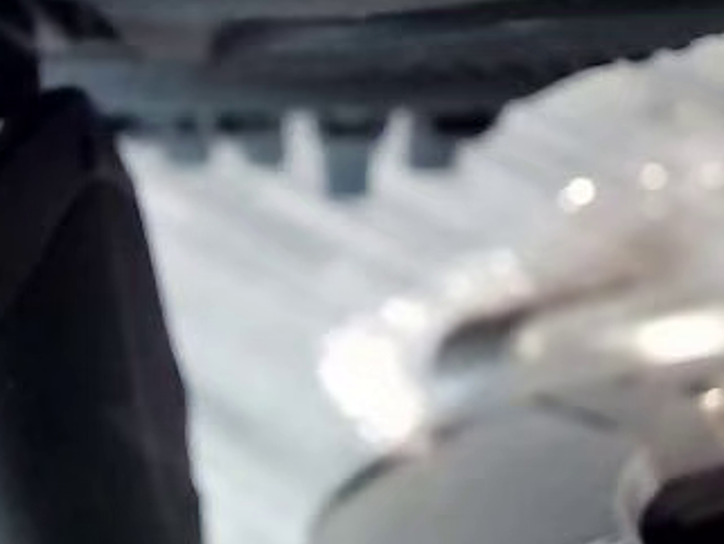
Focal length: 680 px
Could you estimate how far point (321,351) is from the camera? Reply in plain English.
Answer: 65.3 cm from the camera.
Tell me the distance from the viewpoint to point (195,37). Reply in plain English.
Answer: Maybe 6.2 cm.
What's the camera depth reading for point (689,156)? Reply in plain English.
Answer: Roughly 59.8 cm.
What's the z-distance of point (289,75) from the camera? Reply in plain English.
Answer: It's 6.9 cm away.
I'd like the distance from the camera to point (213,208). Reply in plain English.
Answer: Its depth is about 65.9 cm.
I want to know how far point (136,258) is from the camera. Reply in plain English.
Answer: 6.5 cm or so.
